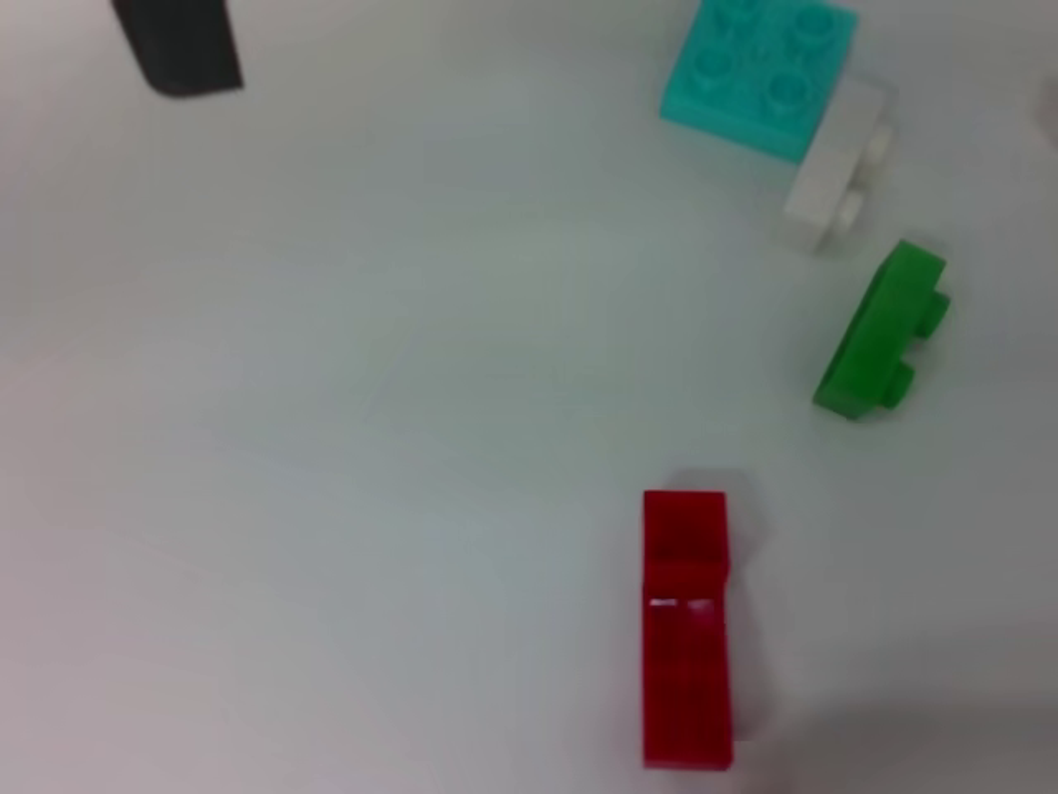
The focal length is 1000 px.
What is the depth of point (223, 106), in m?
0.22
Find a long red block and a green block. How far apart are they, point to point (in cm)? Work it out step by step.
Long red block: pixel (685, 629), depth ≈ 18.2 cm
Green block: pixel (883, 330), depth ≈ 19.0 cm
Gap across the image ≈ 6.7 cm
Depth gap = 19.0 − 18.2 = 0.8 cm
Total distance = √(gap across the image² + depth gap²) = √(6.7² + 0.8²) = 6.7 cm
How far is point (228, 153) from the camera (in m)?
0.22
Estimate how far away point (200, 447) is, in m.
0.20
